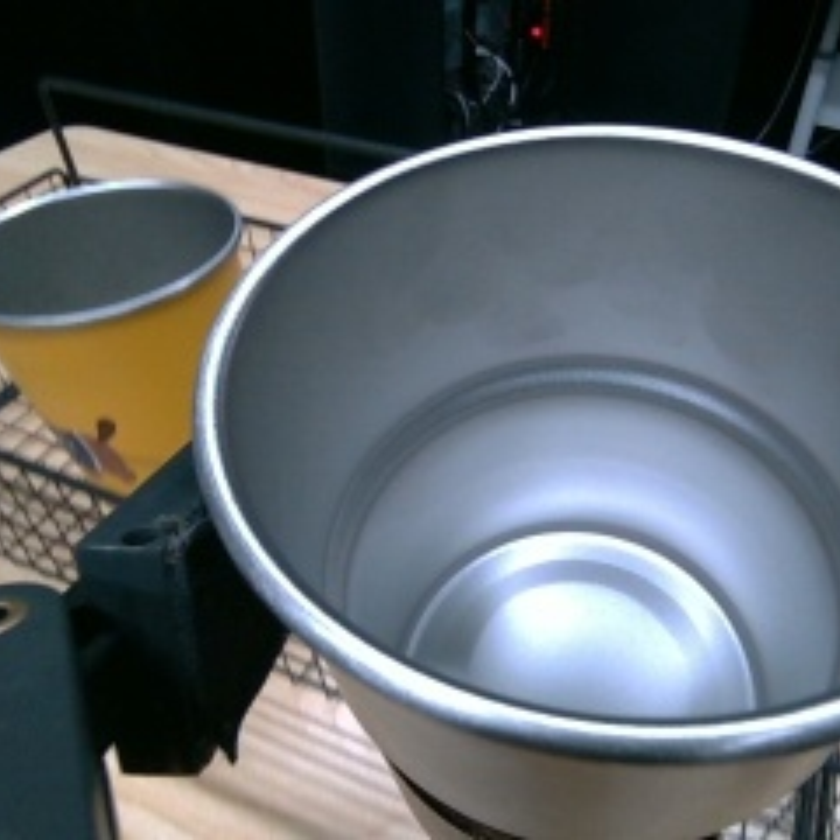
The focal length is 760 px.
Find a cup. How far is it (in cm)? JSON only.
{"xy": [89, 281], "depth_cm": 26.6}
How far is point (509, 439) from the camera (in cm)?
11.6
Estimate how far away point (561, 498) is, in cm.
12.3
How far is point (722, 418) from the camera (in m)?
0.11
